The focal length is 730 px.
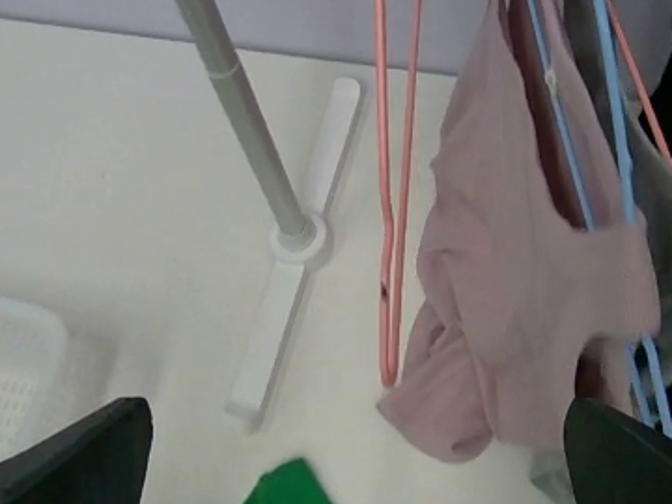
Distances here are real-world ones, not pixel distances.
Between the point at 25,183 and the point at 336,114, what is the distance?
0.348 metres

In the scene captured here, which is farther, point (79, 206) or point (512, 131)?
point (79, 206)

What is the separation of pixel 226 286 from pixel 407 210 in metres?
0.187

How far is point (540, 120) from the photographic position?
42.1cm

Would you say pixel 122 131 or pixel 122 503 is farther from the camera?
pixel 122 131

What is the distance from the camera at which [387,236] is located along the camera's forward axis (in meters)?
0.686

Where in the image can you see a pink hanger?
[385,140]

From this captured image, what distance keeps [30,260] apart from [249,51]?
1.069 feet

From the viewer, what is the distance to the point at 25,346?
2.119 ft

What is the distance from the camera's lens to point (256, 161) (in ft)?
1.848

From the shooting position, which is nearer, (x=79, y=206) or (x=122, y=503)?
(x=122, y=503)

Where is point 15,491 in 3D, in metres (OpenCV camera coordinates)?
(-0.041, 0.031, 0.092)

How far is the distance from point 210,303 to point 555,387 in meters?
0.372

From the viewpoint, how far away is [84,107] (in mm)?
845

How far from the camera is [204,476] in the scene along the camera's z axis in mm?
617

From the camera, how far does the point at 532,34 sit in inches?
16.09

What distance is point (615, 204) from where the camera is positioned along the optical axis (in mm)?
283

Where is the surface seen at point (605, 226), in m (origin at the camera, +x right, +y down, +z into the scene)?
(0.112, -0.010, 0.302)
